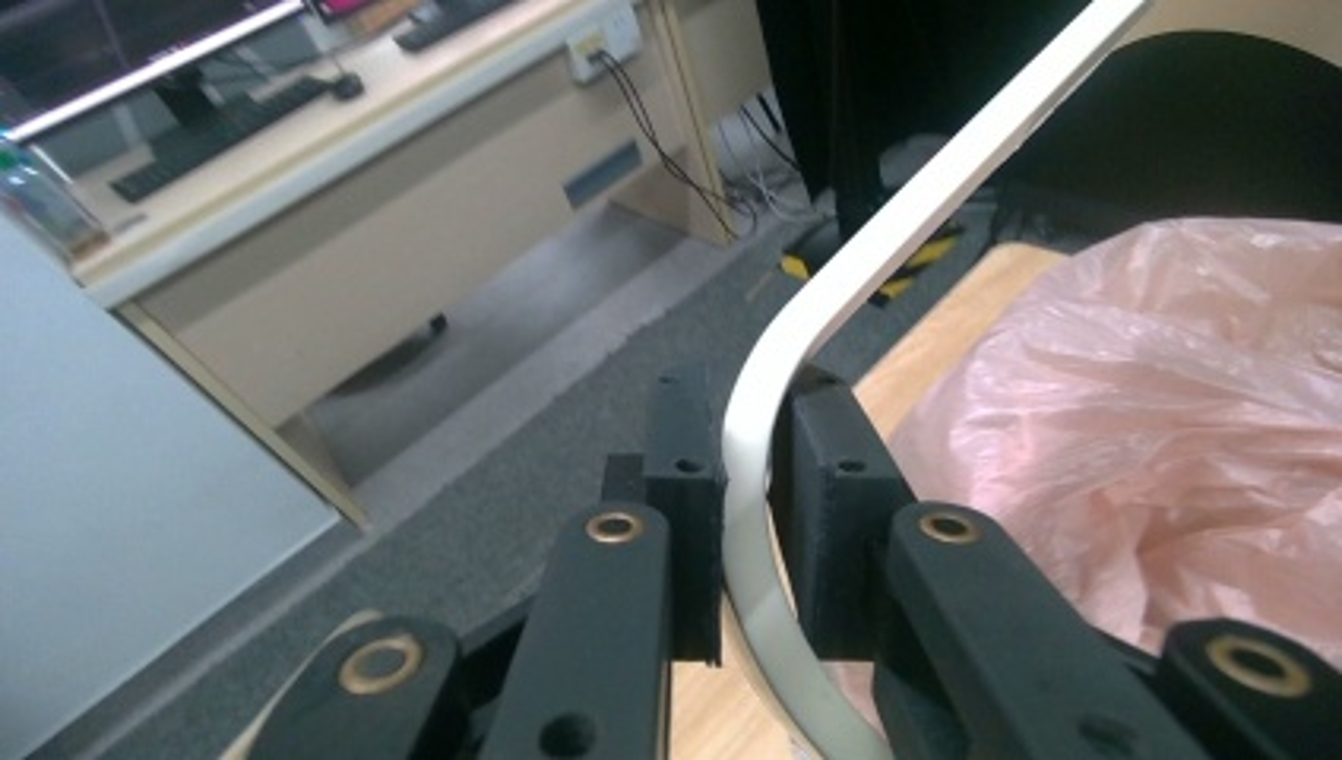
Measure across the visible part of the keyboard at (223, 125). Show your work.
Physical span ~ 41.6 cm
Edges: (116, 188), (310, 76)
Span in pixels = sqrt((310 - 116)**2 + (188 - 76)**2) = 224 px
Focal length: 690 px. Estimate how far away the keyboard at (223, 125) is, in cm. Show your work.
Distance = focal length * physical span / span in pixels = 690 * 41.6 / 224 = 128.1 cm
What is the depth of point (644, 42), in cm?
146.7
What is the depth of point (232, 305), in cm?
119.7
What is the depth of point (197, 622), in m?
1.36
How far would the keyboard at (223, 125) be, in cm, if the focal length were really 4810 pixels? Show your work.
Distance = focal length * physical span / span in pixels = 4810 * 41.6 / 224 = 893.3 cm
